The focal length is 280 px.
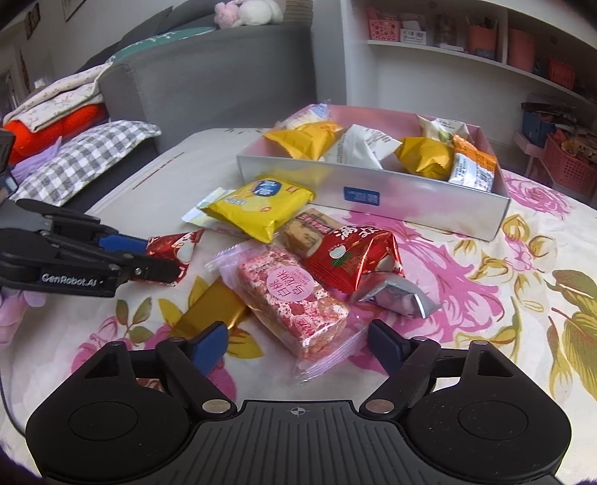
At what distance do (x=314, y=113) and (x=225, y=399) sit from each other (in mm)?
364

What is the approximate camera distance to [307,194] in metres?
0.233

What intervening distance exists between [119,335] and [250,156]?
0.195 metres

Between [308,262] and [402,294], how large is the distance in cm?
6.2

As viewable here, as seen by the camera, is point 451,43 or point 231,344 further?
point 451,43

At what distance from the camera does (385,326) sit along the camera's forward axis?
119 millimetres

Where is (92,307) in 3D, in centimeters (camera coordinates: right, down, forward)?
(-18.3, 4.4, 19.5)

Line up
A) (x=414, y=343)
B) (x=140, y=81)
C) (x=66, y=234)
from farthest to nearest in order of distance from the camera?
(x=140, y=81) > (x=66, y=234) > (x=414, y=343)

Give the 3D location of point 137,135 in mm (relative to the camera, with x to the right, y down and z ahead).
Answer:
(-292, -221, 407)

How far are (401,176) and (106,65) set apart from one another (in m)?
0.818

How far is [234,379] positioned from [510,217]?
0.286 m

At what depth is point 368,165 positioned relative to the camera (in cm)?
24.0

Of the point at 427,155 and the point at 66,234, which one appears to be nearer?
the point at 66,234

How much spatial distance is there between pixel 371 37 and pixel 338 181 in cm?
87.3

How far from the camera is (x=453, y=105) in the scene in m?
0.880

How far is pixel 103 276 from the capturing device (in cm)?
12.5

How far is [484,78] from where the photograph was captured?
725 millimetres

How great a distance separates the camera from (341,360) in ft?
0.481

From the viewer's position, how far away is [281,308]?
0.147m

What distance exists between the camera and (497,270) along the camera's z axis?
0.178 metres

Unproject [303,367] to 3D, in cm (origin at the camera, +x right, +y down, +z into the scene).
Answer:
(0.2, 5.7, 13.7)

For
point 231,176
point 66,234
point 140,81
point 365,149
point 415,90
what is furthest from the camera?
point 415,90
